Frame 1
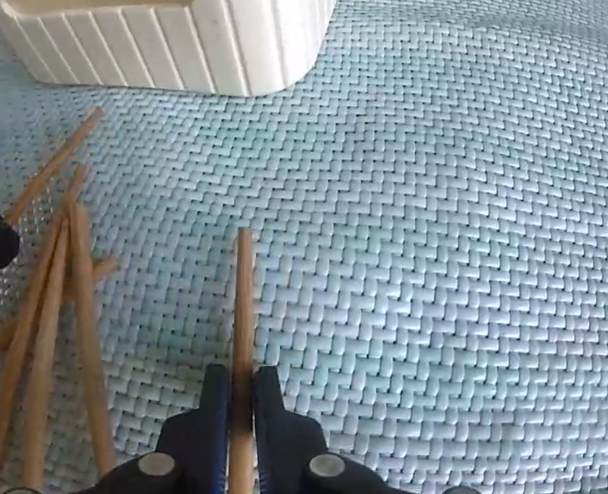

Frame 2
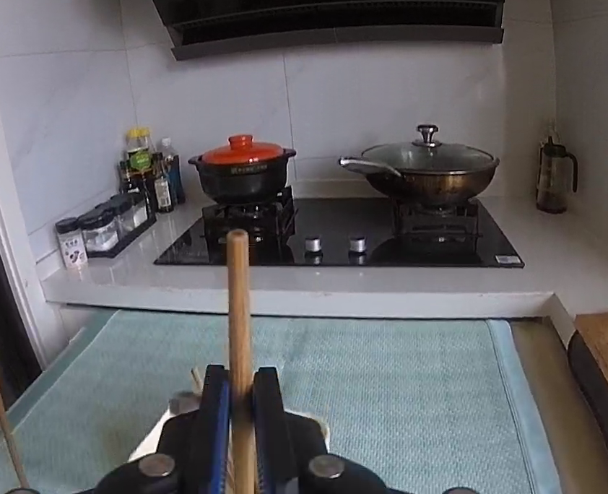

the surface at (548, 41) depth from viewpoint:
102 cm
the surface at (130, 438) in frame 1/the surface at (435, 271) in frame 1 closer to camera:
the surface at (130, 438) in frame 1
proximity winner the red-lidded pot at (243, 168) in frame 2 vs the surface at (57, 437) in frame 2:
the surface at (57, 437) in frame 2
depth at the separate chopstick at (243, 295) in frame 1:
13 cm
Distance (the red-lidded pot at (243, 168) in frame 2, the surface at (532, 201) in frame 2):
81 cm
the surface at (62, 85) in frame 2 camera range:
91 cm
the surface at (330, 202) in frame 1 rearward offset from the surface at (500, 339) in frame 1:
2 cm
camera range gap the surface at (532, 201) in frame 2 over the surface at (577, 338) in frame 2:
59 cm
